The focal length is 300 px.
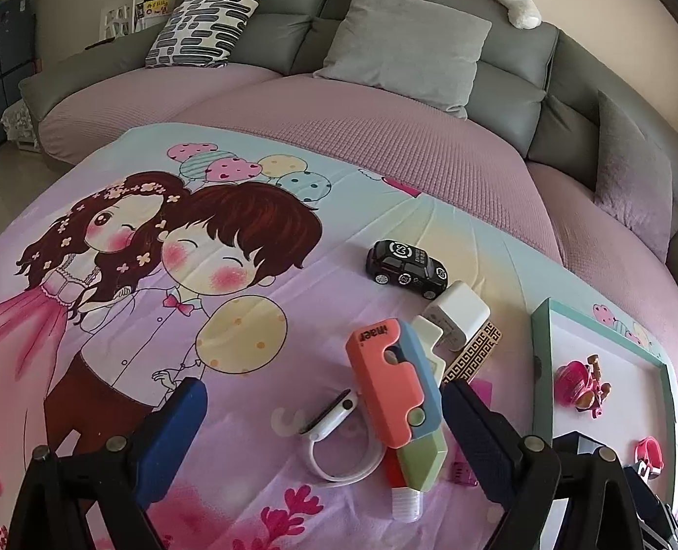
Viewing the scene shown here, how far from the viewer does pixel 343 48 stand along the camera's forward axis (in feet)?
2.045

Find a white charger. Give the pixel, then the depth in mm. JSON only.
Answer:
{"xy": [459, 314], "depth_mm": 214}

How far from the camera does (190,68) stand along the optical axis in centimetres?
69.5

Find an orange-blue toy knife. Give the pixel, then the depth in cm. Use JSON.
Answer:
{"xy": [395, 387], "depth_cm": 15.0}

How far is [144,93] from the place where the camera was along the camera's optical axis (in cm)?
56.3

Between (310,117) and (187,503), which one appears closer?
(187,503)

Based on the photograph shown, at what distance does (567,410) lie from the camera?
0.632 ft

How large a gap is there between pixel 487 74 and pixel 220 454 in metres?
1.020

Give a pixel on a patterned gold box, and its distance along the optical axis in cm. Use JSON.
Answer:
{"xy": [473, 352], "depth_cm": 20.8}

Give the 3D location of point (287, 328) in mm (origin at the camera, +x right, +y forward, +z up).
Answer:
(-36, 207, -38)

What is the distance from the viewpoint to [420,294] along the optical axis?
24.9cm

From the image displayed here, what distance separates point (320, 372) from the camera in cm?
19.2

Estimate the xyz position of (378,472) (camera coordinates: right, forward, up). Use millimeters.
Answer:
(26, 154, -120)

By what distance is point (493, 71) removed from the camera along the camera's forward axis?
2.181ft

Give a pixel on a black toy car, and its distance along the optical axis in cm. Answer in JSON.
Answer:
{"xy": [407, 266], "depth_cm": 23.6}

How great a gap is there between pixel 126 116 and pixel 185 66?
1.273 ft

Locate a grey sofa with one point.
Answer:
(510,69)

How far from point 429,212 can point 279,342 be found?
22.8 centimetres

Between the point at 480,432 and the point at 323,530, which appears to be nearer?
the point at 480,432

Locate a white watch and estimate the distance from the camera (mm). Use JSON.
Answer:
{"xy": [331, 424], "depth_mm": 144}

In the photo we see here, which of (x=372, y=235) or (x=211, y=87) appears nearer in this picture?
(x=372, y=235)

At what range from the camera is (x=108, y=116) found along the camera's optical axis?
1.655 ft

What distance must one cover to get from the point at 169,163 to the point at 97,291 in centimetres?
18.9
